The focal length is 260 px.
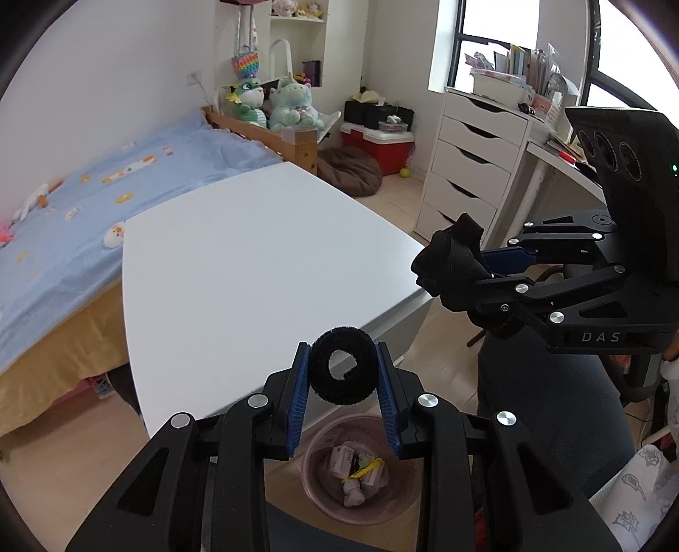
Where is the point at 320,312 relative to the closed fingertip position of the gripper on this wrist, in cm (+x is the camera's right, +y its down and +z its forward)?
(-2.0, -1.3, 10.3)

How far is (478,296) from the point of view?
127 mm

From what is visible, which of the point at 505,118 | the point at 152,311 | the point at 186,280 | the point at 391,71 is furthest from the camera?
the point at 391,71

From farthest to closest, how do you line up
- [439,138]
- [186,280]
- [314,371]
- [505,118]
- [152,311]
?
1. [439,138]
2. [505,118]
3. [186,280]
4. [152,311]
5. [314,371]

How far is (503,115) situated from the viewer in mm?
589

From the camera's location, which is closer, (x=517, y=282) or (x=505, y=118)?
(x=517, y=282)

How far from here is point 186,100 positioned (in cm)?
96.3

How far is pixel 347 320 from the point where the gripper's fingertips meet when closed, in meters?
0.098

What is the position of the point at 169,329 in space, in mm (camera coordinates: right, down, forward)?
(-162, 39, 204)

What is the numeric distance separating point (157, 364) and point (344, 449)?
1.521ft

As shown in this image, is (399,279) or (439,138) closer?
(399,279)

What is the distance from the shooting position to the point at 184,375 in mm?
177

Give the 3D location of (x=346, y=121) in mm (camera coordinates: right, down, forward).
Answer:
(28, -1132, 1517)

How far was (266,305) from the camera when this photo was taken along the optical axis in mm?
233

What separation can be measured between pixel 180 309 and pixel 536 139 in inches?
42.10

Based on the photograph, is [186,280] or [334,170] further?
[334,170]

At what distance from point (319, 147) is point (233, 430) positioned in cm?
179.7

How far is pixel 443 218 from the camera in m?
1.017

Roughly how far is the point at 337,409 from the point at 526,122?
0.933 meters

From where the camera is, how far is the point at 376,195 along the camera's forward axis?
1411 mm

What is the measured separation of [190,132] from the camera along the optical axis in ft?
3.100

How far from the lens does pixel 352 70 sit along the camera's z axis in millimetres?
1295

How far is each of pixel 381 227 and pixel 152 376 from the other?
30.8 centimetres

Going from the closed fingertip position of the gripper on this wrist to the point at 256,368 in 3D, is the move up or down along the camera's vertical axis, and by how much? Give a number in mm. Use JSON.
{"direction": "down", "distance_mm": 28}

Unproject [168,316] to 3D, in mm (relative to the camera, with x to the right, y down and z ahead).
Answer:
(-170, 27, 213)

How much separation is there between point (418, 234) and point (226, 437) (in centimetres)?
121.8

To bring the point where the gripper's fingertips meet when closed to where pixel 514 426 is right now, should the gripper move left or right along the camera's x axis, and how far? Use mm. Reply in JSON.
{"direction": "right", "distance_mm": 52}
